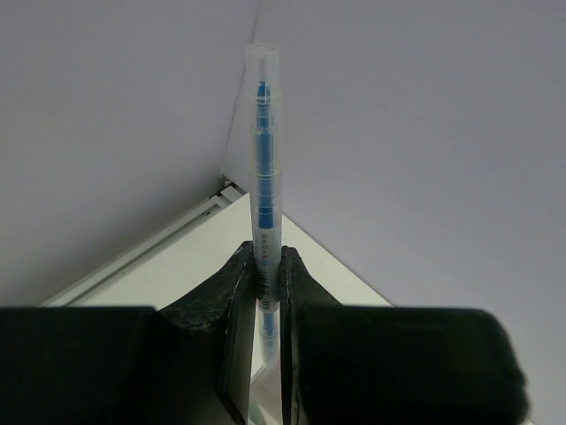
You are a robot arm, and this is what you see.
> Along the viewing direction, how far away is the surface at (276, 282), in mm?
Its depth is about 127 millimeters.
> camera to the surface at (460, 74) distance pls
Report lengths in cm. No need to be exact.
The depth is 26 centimeters.
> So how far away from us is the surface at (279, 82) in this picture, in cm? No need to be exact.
36 centimeters.
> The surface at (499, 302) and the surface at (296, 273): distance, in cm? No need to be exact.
approx 32 centimeters
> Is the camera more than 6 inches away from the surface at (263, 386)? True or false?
True.
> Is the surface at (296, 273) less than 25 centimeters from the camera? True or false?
True.
